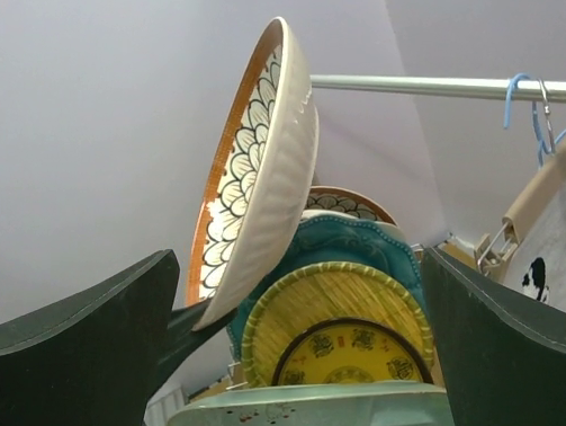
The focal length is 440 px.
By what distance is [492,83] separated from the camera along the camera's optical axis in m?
0.377

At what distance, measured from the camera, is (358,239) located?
415 millimetres

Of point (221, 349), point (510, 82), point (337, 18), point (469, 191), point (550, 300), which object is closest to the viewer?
point (510, 82)

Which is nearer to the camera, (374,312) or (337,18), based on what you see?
(374,312)

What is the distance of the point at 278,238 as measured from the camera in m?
0.223

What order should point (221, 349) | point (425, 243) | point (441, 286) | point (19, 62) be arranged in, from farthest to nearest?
1. point (425, 243)
2. point (221, 349)
3. point (19, 62)
4. point (441, 286)

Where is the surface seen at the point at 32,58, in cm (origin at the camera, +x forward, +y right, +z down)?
(69.8, -38.7, -23.9)

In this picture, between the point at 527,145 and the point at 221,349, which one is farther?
the point at 221,349

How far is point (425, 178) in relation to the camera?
103.9cm

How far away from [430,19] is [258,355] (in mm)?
655

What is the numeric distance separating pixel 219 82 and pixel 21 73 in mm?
308

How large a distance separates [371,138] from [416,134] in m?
0.118

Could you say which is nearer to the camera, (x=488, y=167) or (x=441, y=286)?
(x=441, y=286)

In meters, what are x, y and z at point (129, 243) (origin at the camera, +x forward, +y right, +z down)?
(0.856, -0.287, 0.058)

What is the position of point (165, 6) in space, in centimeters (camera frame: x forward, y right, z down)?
(72.8, -19.2, -34.0)

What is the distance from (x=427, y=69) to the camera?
84.6 cm

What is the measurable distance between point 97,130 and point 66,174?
9.2 centimetres

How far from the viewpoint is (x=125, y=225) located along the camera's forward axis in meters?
0.841

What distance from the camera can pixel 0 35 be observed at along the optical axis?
0.676 m

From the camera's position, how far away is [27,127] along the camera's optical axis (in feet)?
2.401

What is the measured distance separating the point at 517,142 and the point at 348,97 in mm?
337

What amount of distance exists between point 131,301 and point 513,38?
2.269 ft

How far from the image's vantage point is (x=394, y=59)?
2.937 feet
